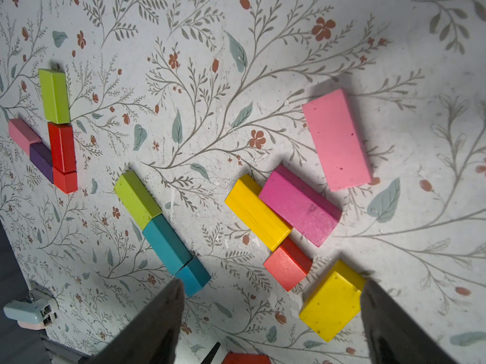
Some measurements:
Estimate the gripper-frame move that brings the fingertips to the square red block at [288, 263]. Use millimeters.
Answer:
Go 10 mm to the right, 71 mm down and 74 mm forward.
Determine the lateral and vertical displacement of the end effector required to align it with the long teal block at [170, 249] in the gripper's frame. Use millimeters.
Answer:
The sideways and vertical offset from the gripper's axis to the long teal block at [170, 249] is 116 mm to the left and 109 mm down.
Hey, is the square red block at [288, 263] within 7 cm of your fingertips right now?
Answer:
no
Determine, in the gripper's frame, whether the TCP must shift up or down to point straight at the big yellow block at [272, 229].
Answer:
Move the gripper down.
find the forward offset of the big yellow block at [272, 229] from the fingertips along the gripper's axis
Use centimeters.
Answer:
Approx. 8.6 cm.
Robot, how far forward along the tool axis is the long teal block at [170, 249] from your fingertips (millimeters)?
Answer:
I'd say 125 mm.
